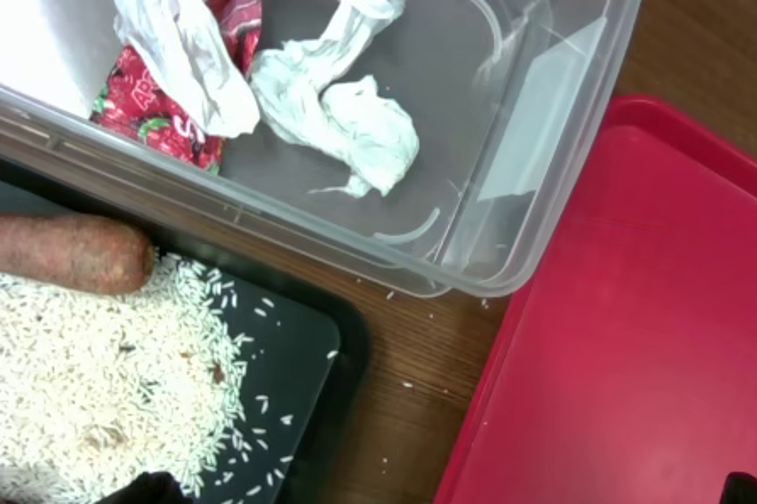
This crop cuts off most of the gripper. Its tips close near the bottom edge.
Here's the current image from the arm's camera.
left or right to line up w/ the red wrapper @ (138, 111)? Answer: left
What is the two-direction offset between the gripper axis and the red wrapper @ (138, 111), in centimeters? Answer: left 14.2 cm, up 4.3 cm
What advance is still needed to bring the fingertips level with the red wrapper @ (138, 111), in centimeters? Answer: 18.7 cm
